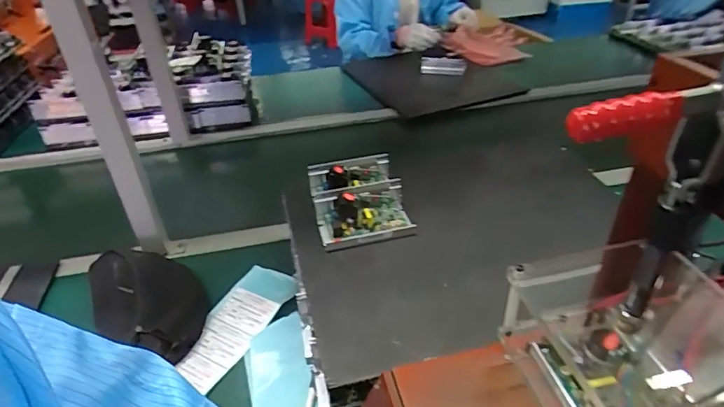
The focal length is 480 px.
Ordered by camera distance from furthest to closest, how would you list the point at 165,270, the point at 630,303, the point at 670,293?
the point at 165,270 > the point at 670,293 > the point at 630,303

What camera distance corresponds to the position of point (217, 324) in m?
0.74

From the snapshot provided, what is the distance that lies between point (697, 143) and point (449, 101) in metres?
1.28

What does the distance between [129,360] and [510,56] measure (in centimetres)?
172.4

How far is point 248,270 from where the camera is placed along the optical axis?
2.762ft

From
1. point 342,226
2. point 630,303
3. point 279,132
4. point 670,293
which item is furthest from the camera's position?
point 279,132

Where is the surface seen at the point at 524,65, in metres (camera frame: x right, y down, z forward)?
(0.598, -0.510, 1.762)

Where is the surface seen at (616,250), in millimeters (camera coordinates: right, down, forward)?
(228, 42, 428)

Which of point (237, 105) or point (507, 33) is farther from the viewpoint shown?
point (507, 33)

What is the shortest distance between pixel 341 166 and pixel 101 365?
0.49 meters

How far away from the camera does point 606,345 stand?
1.352ft

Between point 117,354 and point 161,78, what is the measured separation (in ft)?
3.36

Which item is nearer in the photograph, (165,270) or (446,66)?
(165,270)

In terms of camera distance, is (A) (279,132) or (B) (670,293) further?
(A) (279,132)

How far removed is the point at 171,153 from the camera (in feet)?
4.14

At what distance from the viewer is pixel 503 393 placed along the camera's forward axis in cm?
44.6

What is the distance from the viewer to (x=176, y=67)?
1.26 meters

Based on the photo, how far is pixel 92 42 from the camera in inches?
26.73

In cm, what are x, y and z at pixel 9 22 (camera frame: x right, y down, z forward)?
(-135.9, -69.8, 184.1)

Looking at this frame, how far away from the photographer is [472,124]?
1.36 metres

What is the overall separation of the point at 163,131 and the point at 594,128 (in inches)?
46.72

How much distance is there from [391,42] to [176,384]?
66.38 inches

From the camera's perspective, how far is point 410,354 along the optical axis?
0.52 m
